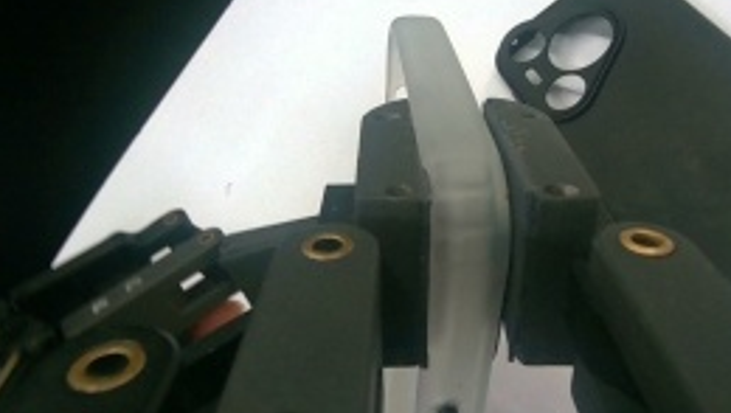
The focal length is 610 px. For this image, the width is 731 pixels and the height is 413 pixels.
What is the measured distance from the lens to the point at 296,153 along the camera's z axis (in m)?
0.363

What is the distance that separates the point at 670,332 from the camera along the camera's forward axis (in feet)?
0.194

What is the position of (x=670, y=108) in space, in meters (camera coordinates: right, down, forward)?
(0.114, -0.037, 0.218)

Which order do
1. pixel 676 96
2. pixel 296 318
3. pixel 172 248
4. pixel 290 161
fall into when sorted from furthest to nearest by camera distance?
pixel 290 161
pixel 676 96
pixel 172 248
pixel 296 318

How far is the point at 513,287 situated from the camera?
0.281 ft

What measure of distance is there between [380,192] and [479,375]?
0.036 metres

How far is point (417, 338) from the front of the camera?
0.084 m

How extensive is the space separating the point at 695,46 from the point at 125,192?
0.396 meters

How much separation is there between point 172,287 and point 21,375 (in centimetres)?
4.0

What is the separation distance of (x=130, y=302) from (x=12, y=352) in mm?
30

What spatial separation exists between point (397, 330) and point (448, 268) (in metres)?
0.012

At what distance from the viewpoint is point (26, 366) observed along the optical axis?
16.2cm

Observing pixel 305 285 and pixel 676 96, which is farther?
pixel 676 96

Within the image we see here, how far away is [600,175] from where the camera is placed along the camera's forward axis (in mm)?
226

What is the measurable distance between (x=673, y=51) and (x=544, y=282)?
18.7 cm

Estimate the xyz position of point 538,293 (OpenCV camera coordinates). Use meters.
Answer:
(0.024, 0.012, 0.082)

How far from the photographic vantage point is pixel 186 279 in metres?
0.177

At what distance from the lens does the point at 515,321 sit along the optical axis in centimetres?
8.5

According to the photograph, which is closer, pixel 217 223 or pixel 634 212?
pixel 634 212

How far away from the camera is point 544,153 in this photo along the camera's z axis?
90mm

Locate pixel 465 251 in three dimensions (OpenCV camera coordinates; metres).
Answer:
(0.014, 0.006, 0.086)

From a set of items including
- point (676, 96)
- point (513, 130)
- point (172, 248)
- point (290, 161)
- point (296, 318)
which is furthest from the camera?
point (290, 161)
